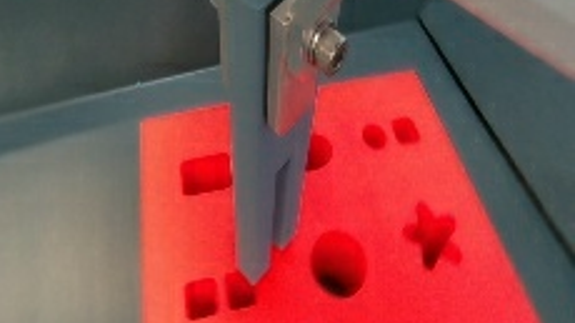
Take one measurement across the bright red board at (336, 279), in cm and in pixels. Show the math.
Actual span: about 23.2 cm
Opposite edges: (142, 282), (515, 277)
Span in pixels = sqrt((515 - 142)^2 + (282 - 277)^2) = 373 px
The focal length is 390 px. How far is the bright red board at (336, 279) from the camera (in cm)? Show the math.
Distance from the camera = focal length * actual span / span in pixels = 390 * 23.2 / 373 = 24.3 cm
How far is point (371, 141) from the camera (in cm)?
30.5
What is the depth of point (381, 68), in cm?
40.1
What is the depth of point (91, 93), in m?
0.380
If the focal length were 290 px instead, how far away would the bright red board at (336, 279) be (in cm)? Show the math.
Distance from the camera = focal length * actual span / span in pixels = 290 * 23.2 / 373 = 18.0 cm
